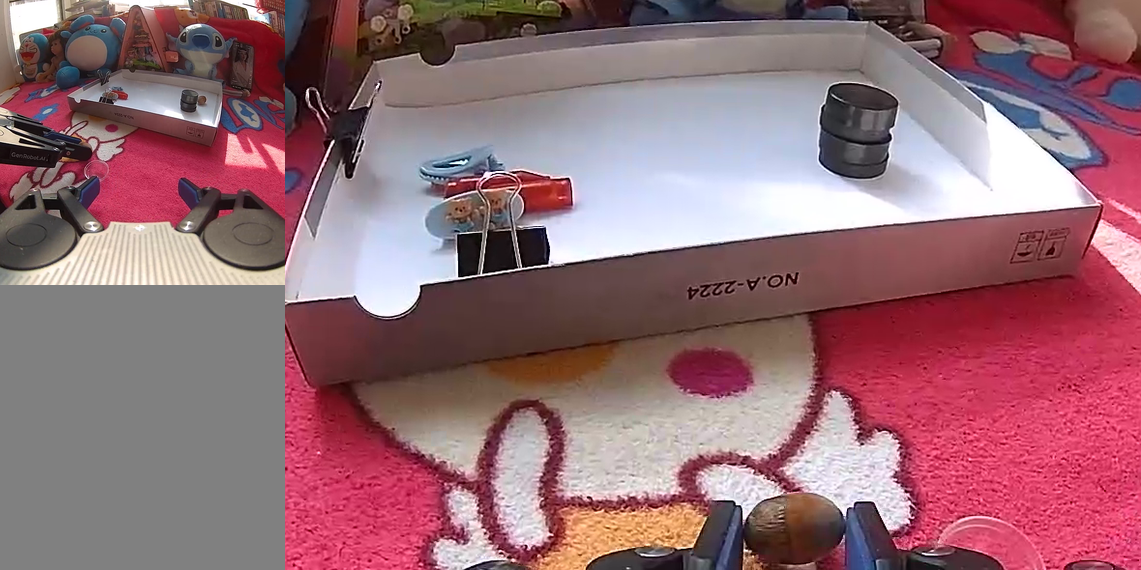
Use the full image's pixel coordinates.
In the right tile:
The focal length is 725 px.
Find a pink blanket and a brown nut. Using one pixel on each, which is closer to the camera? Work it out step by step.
Pink blanket: pixel (996, 363), depth ≈ 24.3 cm
Brown nut: pixel (794, 530), depth ≈ 14.8 cm
Depths: 14.8 < 24.3
Closer: brown nut
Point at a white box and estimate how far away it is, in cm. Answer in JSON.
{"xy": [705, 295], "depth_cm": 22.4}
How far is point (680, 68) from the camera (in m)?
0.392
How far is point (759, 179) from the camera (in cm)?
31.4
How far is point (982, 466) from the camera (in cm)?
20.9
